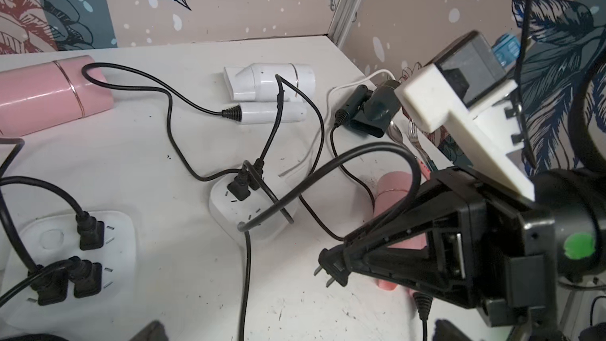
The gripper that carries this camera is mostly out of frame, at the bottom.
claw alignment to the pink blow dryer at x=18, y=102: Left by 307 millimetres, up by 27 millimetres
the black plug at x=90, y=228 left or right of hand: Left
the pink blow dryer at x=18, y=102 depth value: 295 millimetres
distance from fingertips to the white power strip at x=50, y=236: 282 millimetres
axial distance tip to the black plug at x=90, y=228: 139 millimetres
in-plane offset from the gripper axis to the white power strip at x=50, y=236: Left by 233 millimetres, down by 71 millimetres
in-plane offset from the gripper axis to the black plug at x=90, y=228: Left by 190 millimetres, down by 60 millimetres
